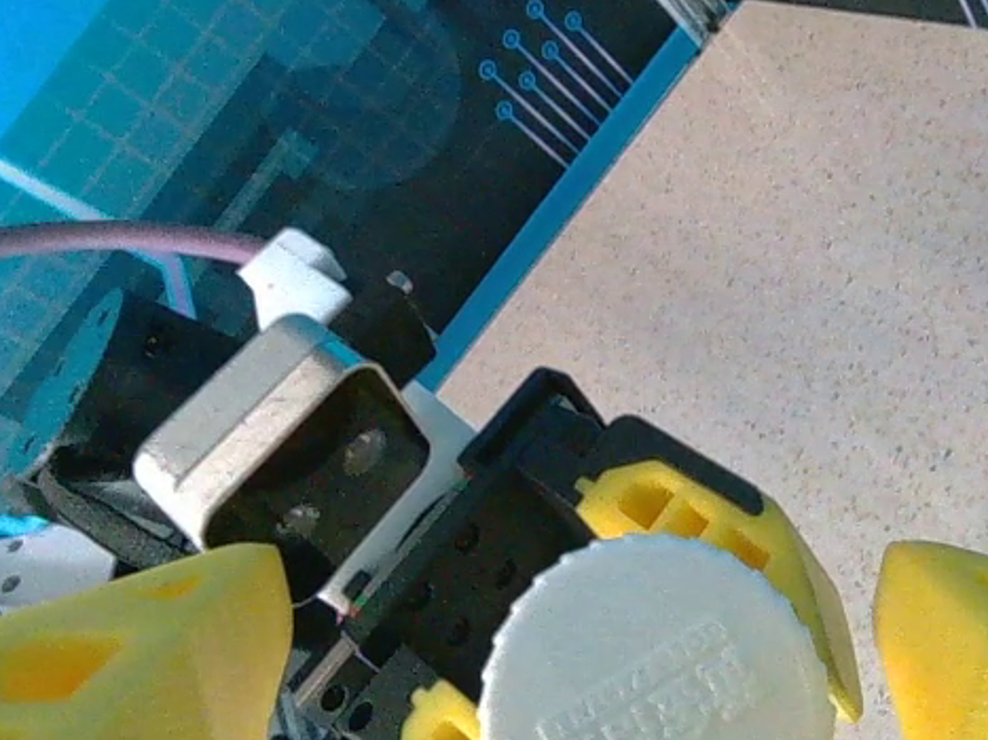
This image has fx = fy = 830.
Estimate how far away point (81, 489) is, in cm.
20.8
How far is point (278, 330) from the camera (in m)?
0.152
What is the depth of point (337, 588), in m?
0.189
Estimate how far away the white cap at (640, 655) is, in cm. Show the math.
Physical span ≈ 3.8 cm
Edges: (491, 655), (815, 655)
Span in pixels = 815 − 491 = 324 px
Depth = focal length × physical span ÷ span in pixels = 830 × 3.8 ÷ 324 = 9.7 cm
